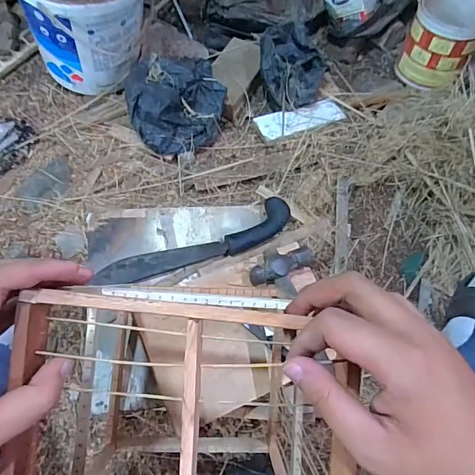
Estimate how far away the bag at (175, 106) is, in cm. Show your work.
Endpoints: (124, 93), (226, 93)
Actual span ≈ 24.4 cm
Apparent span = 226 - 124 = 102 px
Focal length ≈ 390 px
Depth = focal length × actual span / apparent span = 390 × 24.4 / 102 = 93.3 cm
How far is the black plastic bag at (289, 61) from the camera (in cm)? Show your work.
Endpoints: (291, 22), (291, 110)
Actual span ≈ 22.8 cm
Apparent span = 110 - 22 = 88 px
Depth = focal length × actual span / apparent span = 390 × 22.8 / 88 = 101.0 cm
